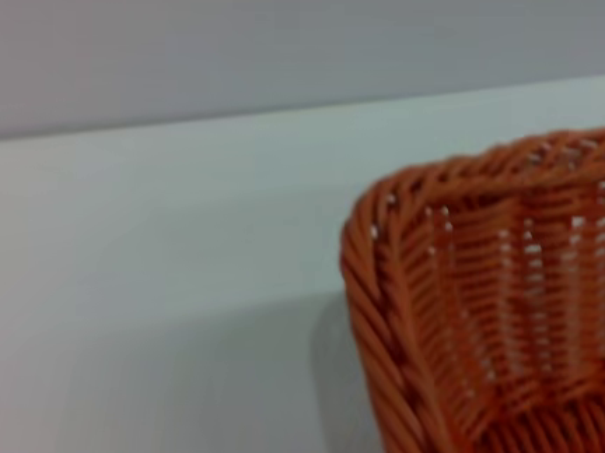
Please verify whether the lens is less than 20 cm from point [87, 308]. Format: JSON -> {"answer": false}
